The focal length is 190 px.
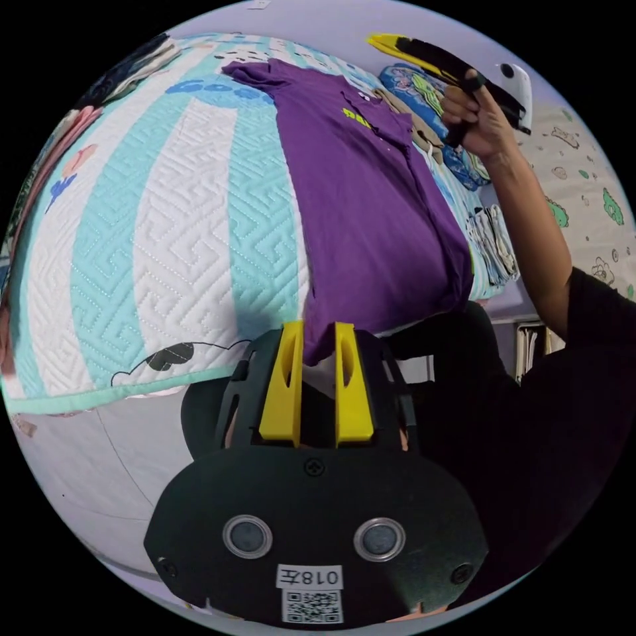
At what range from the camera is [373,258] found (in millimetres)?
208

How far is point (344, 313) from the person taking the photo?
0.198 metres

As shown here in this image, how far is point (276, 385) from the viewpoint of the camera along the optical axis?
8.0 cm

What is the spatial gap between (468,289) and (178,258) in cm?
48.7

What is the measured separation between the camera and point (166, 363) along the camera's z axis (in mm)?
117

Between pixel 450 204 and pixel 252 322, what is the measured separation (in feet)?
2.389

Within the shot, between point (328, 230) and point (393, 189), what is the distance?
0.170 m

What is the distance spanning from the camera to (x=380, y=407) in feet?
0.230

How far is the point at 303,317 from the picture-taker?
172mm

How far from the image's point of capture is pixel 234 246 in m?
0.131

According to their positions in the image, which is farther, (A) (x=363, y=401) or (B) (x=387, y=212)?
(B) (x=387, y=212)

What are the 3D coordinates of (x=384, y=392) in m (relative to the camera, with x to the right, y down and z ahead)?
(0.028, 0.031, 0.077)

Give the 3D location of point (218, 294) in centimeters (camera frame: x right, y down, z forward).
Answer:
(-7.9, -2.3, 13.1)

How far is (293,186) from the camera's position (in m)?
0.154

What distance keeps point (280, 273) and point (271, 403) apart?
111mm

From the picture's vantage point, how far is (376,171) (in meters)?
0.226

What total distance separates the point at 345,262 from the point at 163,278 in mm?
166

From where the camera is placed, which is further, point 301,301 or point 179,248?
point 301,301

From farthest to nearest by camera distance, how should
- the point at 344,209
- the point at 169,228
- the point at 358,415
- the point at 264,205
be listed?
the point at 344,209, the point at 264,205, the point at 169,228, the point at 358,415

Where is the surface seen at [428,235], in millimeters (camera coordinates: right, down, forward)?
(195, -159, 281)

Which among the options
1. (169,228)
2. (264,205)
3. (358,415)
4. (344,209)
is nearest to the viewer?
(358,415)

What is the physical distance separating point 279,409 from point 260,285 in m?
0.106
